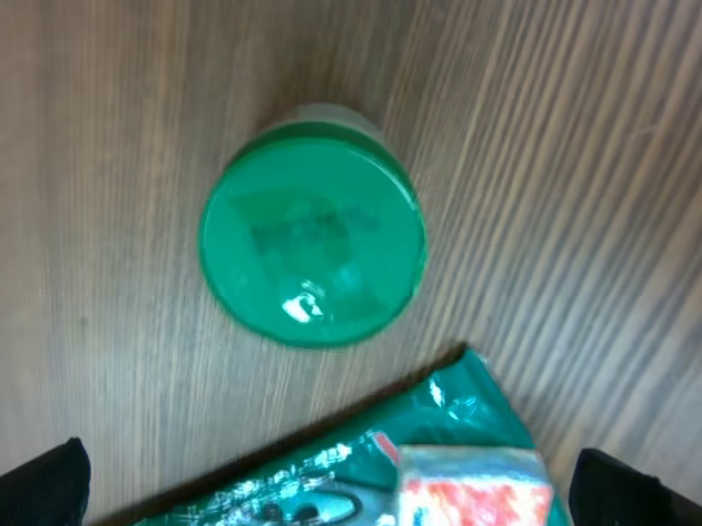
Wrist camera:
Distance the end effector must still advance to draw level with the green-lidded jar, in centimetres? Use a full sentence. -> Moving straight along its axis, the tool tip reaches the level of the green-lidded jar after 6 centimeters.
